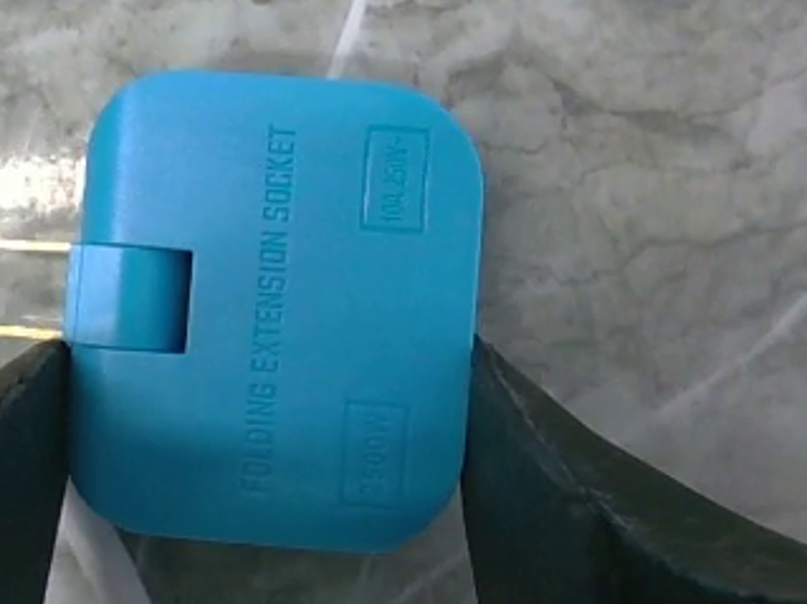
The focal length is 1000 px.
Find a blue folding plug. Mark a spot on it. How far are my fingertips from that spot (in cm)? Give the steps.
Where the fingertips would meet: at (261, 371), depth ≈ 14.9 cm
Blue folding plug: at (279, 314), depth ≈ 13.6 cm
Ahead = object depth - fingertip depth = 13.6 - 14.9 = -1.3 cm
Right of the fingertips ≈ 0.3 cm
Down from the fingertips ≈ -0.9 cm
Distance = √(ahead² + right² + down²) = √((-1.3)² + 0.3² + (-0.9)²) = 1.6 cm
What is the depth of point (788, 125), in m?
0.158
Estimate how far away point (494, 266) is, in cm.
15.8
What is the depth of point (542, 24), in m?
0.159
